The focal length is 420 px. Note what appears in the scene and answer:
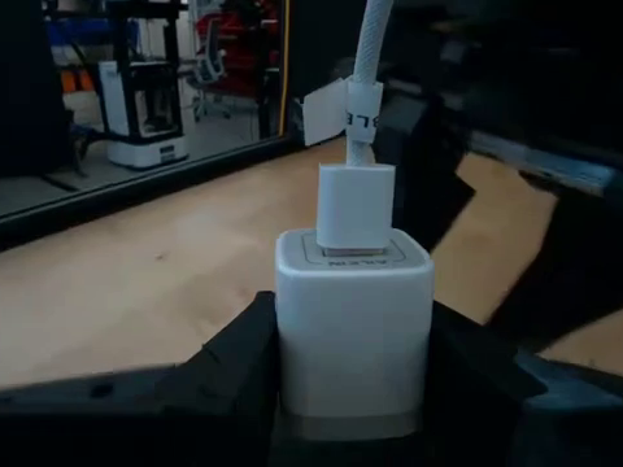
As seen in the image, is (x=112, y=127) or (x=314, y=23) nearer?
(x=314, y=23)

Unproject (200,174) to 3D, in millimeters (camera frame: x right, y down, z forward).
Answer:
(-110, -58, 413)

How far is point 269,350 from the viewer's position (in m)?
0.078

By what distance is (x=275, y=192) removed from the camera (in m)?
0.399

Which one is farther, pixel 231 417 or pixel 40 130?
pixel 40 130

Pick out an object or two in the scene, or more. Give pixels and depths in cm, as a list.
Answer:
- white charger block (353,323): 8.2 cm

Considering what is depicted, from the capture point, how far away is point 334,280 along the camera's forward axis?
0.265ft

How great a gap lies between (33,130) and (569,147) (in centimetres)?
319.1

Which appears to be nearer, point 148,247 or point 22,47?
point 148,247

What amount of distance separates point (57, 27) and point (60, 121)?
77.4 cm

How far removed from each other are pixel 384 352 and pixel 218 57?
161.65 inches

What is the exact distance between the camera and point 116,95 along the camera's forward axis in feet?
9.015

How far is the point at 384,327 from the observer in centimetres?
8.3

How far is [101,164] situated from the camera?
306.6 cm

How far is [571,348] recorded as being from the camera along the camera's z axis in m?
0.215

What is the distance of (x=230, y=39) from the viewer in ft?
11.750

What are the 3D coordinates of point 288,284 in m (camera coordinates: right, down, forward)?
(-0.004, 0.010, 0.082)

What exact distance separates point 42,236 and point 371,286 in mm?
308
